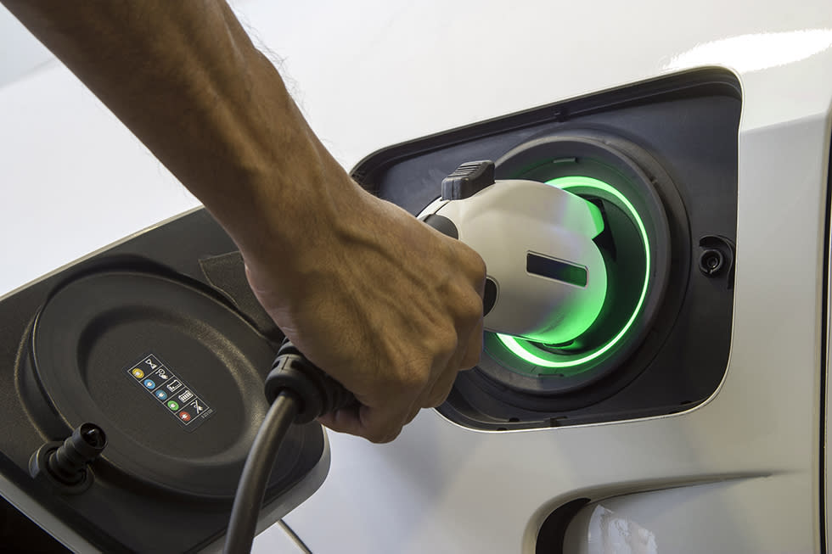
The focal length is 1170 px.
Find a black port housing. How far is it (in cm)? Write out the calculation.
Position in the image: (689, 204)
Edges: (587, 422), (621, 89)
Span in pixels = √((621 - 587)² + (422 - 89)²) = 335 px
Physical span ≈ 16.1 cm
Depth = focal length × physical span / span in pixels = 1170 × 16.1 / 335 = 56.2 cm
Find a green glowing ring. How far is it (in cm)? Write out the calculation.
Position in the image: (530, 346)
Edges: (553, 366), (620, 193)
Span in pixels = √((620 - 553)² + (366 - 193)²) = 186 px
Physical span ≈ 9.8 cm
Depth = focal length × physical span / span in pixels = 1170 × 9.8 / 186 = 61.6 cm
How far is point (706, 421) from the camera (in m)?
0.518
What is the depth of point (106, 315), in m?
0.584
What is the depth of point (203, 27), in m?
0.415
